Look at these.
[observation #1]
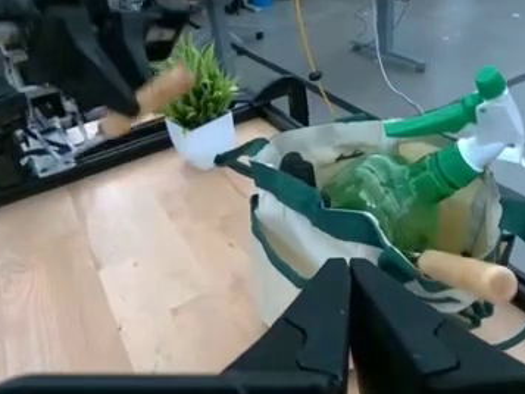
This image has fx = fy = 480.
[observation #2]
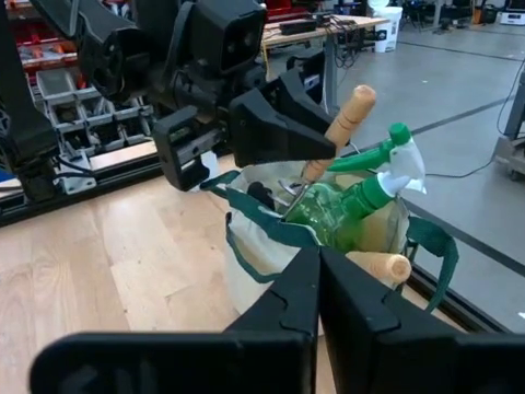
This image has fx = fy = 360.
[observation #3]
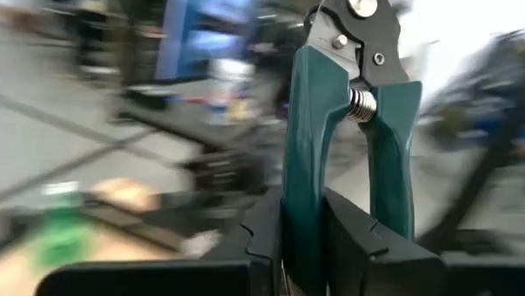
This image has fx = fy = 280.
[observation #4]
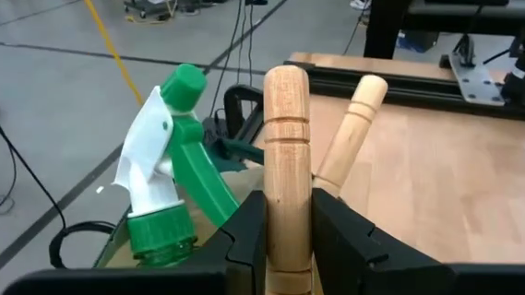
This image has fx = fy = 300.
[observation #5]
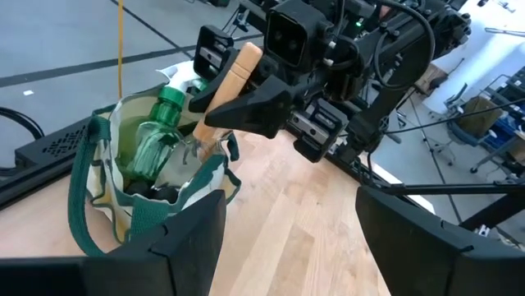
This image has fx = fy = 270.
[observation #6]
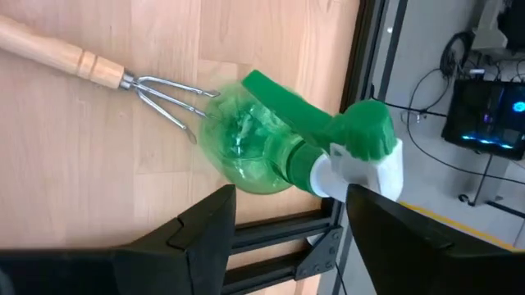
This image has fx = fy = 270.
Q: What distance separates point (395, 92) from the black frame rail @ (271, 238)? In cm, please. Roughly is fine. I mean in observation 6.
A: ~160 centimetres
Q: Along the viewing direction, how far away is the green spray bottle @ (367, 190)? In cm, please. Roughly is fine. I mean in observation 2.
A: ~30 centimetres
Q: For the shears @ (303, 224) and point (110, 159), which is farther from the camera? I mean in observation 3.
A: point (110, 159)
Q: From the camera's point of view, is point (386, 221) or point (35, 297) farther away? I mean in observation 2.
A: point (35, 297)
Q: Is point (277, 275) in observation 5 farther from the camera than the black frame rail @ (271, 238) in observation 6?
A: yes
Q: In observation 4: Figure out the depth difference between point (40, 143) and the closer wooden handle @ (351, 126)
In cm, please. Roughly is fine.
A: ~168 centimetres
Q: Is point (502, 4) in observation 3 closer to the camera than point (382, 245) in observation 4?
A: no
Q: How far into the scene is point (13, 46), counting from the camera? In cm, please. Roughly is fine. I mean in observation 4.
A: ~327 centimetres
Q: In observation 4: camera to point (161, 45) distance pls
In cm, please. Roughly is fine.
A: ~311 centimetres
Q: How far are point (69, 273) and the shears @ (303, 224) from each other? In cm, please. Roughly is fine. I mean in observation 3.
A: ~6 centimetres
